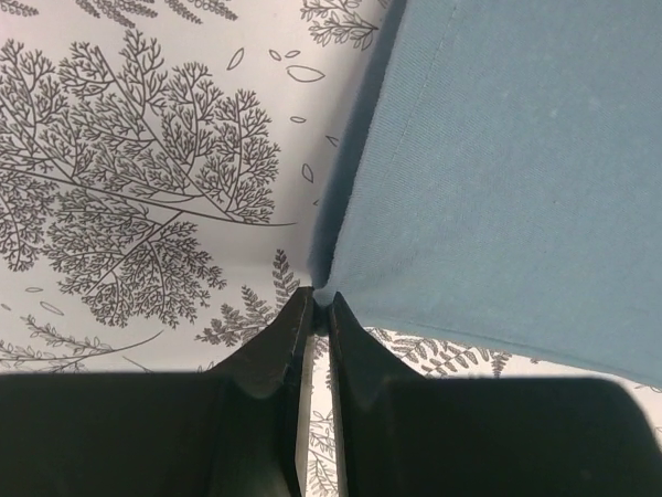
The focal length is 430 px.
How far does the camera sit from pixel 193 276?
162 millimetres

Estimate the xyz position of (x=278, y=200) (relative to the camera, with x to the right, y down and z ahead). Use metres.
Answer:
(-0.018, -0.017, 0.151)

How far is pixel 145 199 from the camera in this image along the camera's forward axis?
0.145m

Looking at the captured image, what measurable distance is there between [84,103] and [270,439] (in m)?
0.117

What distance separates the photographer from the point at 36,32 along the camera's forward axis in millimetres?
118

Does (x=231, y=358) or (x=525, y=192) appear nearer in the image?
(x=231, y=358)

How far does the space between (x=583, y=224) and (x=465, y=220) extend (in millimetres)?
47

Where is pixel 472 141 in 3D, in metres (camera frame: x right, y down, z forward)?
(0.047, -0.036, 0.145)

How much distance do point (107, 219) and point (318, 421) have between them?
0.133 metres

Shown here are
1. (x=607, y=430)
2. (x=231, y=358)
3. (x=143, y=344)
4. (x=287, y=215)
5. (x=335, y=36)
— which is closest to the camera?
(x=607, y=430)

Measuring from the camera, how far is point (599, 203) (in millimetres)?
160

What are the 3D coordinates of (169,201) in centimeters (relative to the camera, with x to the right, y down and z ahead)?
(-5.5, -1.6, 14.7)

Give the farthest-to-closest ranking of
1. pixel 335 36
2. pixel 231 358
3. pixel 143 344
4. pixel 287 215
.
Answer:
1. pixel 143 344
2. pixel 287 215
3. pixel 335 36
4. pixel 231 358

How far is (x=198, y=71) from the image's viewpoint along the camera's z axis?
12.7 centimetres

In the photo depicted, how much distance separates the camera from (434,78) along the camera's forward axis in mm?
136

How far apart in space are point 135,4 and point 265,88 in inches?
1.63

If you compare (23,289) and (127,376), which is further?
(23,289)

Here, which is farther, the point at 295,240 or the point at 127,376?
the point at 295,240

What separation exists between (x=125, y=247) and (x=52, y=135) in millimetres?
43

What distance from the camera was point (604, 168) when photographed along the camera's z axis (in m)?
0.154

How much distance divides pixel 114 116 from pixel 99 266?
2.22 inches

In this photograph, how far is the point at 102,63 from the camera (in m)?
0.124

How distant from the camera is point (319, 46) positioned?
12.8cm
